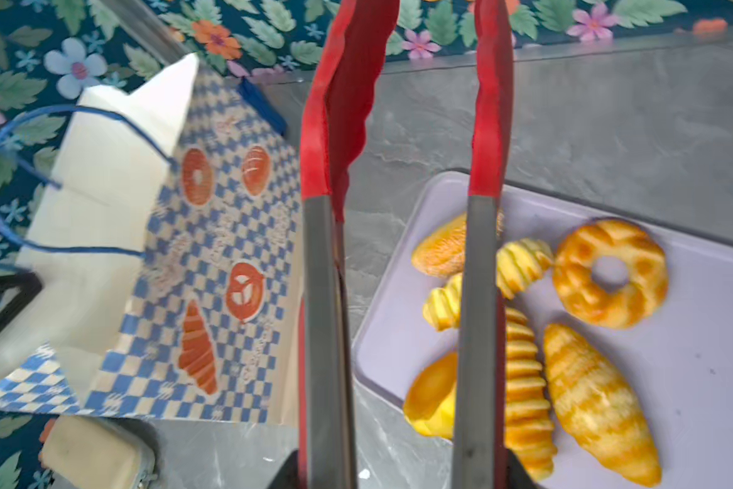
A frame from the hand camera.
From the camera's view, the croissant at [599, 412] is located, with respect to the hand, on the right.
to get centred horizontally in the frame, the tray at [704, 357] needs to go left.
